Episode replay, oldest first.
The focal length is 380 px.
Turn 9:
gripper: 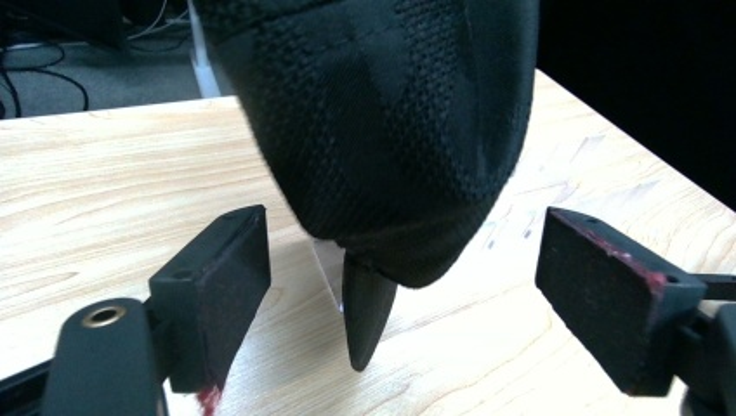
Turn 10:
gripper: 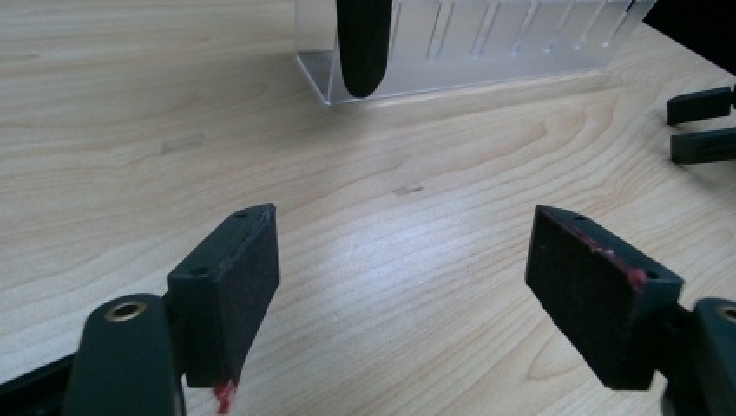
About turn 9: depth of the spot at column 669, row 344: 0.067 metres
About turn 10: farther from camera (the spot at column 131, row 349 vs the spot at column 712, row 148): the spot at column 712, row 148
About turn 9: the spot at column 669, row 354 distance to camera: 0.068 metres
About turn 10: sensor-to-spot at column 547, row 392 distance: 0.192 metres
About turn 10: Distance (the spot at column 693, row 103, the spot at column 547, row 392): 0.342 metres
